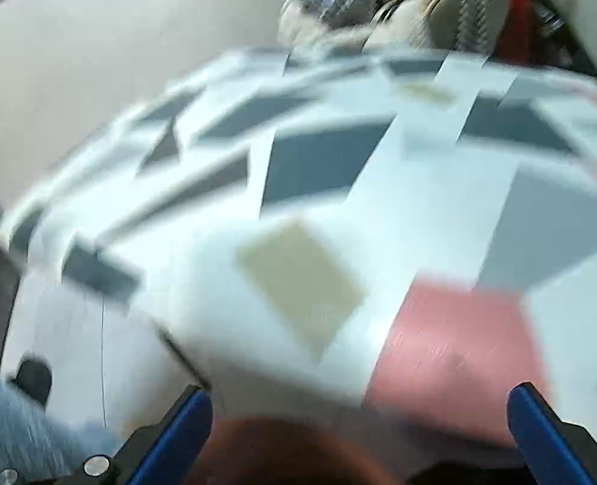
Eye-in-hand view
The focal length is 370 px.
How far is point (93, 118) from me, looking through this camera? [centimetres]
107.8 centimetres
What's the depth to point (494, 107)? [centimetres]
33.0 centimetres
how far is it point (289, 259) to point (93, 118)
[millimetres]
1206 millimetres
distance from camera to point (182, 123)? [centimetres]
43.5 centimetres
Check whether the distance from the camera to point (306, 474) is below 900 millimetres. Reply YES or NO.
YES
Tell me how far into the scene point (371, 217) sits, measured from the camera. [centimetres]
22.1 centimetres
